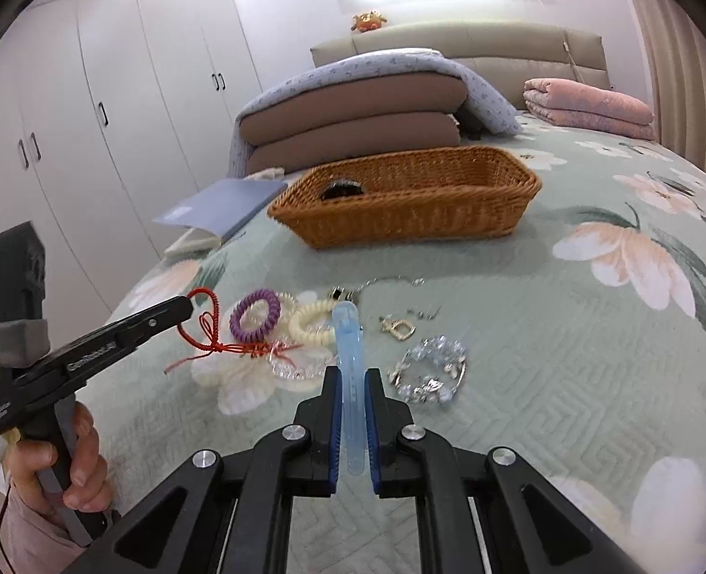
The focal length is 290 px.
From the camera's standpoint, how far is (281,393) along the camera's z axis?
0.619 feet

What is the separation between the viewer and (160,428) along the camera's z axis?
0.593 feet

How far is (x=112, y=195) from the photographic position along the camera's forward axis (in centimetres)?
86.7

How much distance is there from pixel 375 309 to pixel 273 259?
175mm

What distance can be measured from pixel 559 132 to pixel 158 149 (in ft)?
5.551

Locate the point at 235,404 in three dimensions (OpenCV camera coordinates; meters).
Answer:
(-0.086, 0.085, 0.189)

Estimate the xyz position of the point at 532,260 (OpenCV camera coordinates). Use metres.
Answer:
(0.165, -0.026, 0.233)

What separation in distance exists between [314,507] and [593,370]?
0.186 m

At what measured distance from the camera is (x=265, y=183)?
2.057ft

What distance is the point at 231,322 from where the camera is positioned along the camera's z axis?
251mm

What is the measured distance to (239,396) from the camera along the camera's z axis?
0.635 feet

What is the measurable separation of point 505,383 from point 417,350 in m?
0.062

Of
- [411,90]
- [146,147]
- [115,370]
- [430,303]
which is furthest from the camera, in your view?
[146,147]

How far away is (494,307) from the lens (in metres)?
0.203

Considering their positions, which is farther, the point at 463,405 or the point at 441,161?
the point at 441,161

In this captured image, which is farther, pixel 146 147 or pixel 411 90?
pixel 146 147

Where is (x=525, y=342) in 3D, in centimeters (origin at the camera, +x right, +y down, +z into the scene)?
(11.6, 3.6, 17.0)

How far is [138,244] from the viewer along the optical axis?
1021 millimetres

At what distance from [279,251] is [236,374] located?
0.630ft

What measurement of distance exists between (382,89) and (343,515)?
0.801 metres

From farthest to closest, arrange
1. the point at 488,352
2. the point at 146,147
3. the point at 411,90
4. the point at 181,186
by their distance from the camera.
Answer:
the point at 181,186 > the point at 146,147 > the point at 411,90 > the point at 488,352

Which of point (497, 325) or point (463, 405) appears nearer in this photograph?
point (463, 405)

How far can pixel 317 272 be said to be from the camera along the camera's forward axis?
30.2 centimetres
